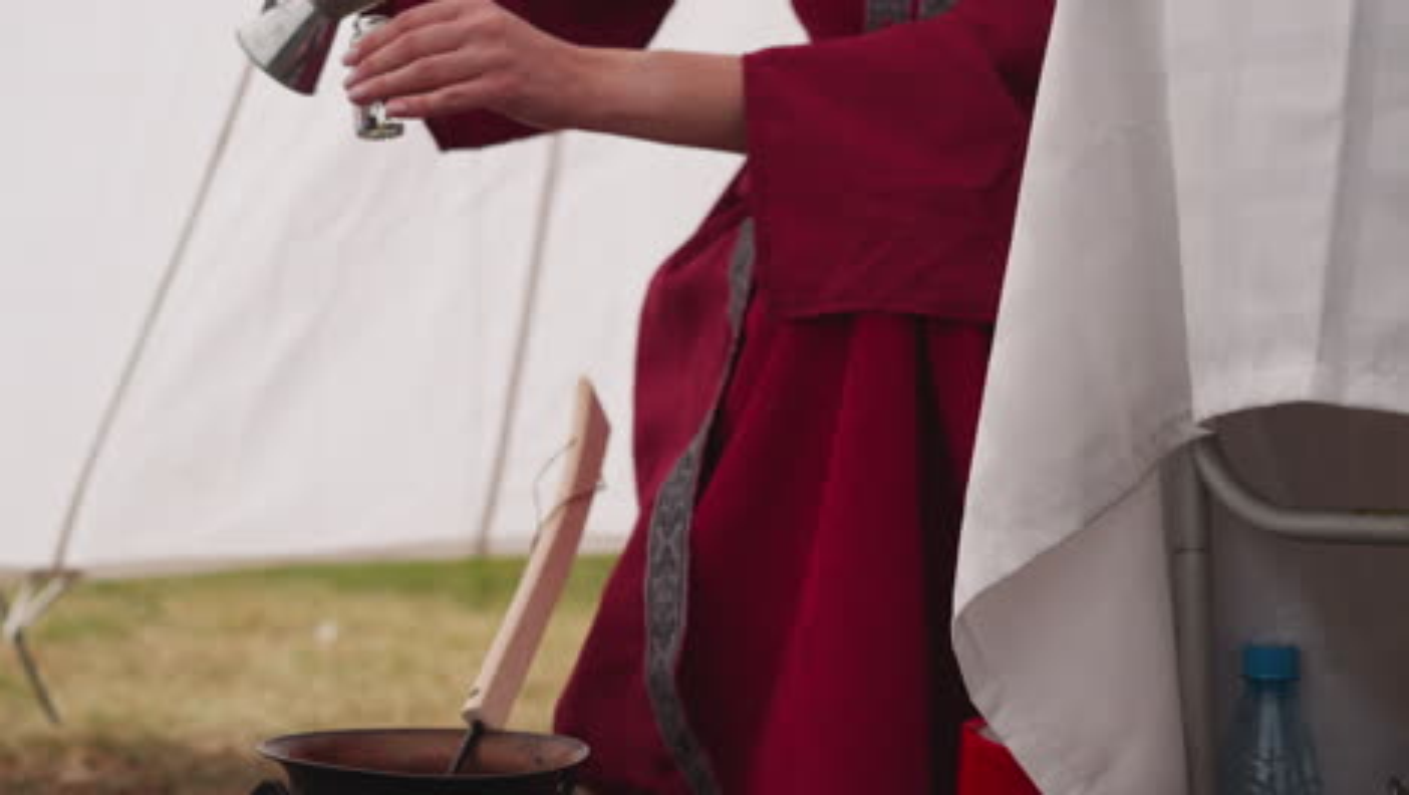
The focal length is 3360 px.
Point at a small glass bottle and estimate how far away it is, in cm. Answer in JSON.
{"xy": [374, 112], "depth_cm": 240.1}
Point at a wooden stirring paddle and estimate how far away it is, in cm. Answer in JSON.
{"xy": [540, 576], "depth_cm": 245.7}
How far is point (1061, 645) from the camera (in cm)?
206.5
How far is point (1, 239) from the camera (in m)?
3.583
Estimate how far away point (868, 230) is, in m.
2.391
